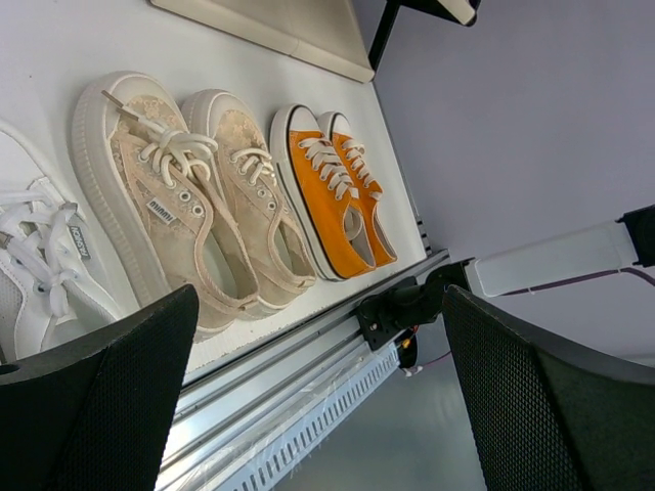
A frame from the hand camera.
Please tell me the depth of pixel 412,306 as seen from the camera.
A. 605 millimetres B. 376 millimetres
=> A. 605 millimetres
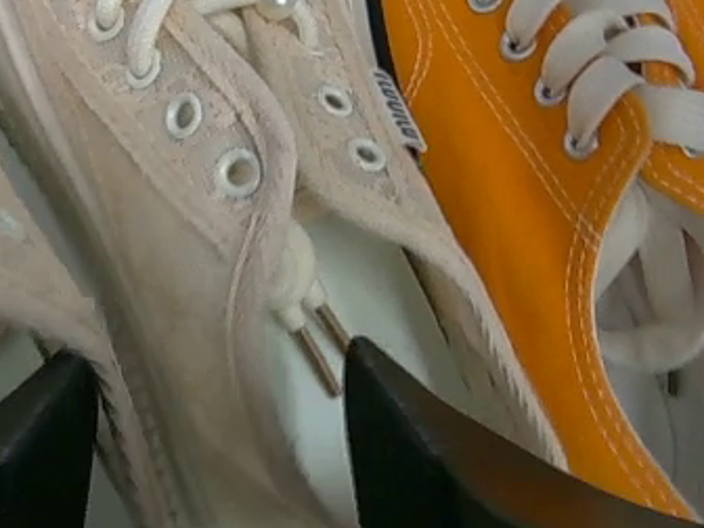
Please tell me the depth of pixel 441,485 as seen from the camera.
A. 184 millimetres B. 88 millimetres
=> B. 88 millimetres
